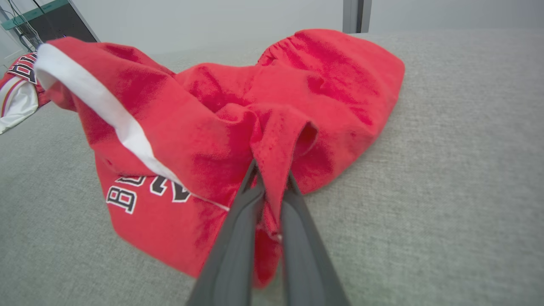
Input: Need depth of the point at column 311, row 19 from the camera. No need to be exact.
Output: Close to 54 cm.
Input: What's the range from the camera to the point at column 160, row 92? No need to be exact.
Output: About 12 cm.
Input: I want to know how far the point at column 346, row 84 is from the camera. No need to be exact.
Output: Its depth is about 14 cm.
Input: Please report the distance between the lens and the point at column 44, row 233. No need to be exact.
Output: Around 15 cm.
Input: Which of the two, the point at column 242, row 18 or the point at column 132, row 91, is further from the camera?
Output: Probably the point at column 242, row 18.
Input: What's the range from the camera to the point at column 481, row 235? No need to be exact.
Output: 9 cm or so.
